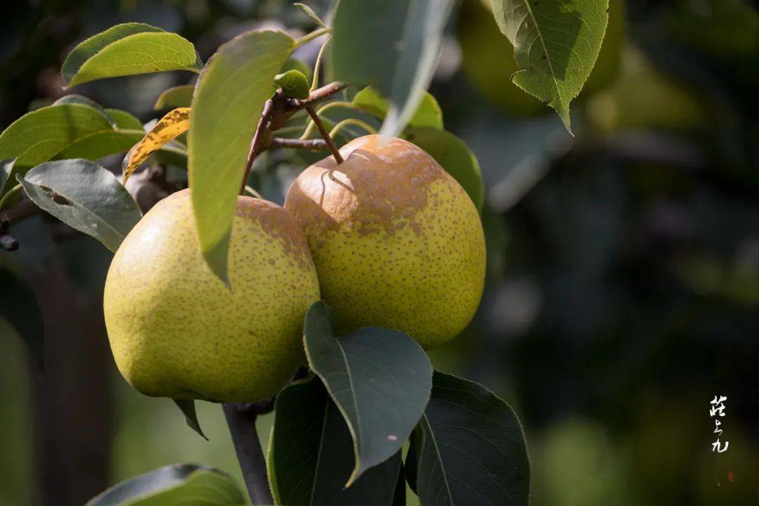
Q1. Give me the width of the yellow pear @ column 206, row 313, please. Use a full sentence.
A1. The true width of the yellow pear @ column 206, row 313 is 80mm.

Q2. Give me the width of the brown blushed pear @ column 392, row 239, please. Use a full sentence.
A2. The true width of the brown blushed pear @ column 392, row 239 is 86mm.

Q3. Give the 3D distance separating the yellow pear @ column 206, row 313 and the brown blushed pear @ column 392, row 239. Use a full sentence.
A3. The straight-line distance between the yellow pear @ column 206, row 313 and the brown blushed pear @ column 392, row 239 is 81mm.

